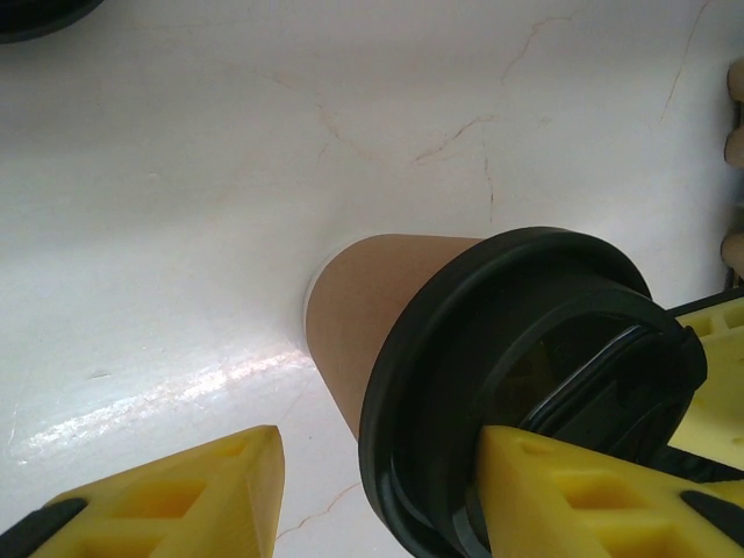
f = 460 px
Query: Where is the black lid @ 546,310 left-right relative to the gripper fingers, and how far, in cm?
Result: right by 3 cm
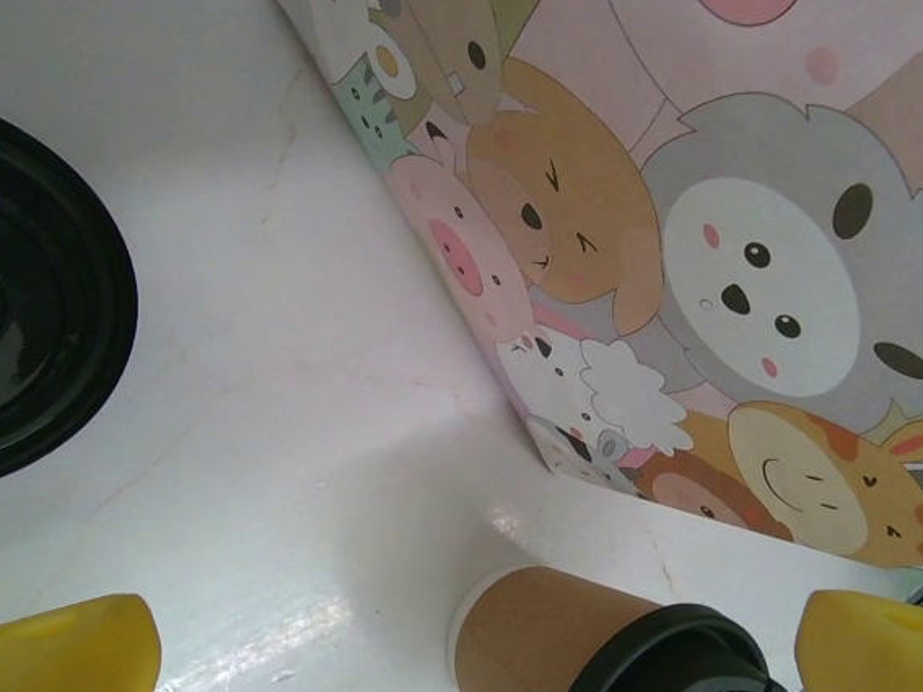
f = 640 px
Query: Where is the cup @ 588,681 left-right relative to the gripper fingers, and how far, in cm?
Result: right by 3 cm
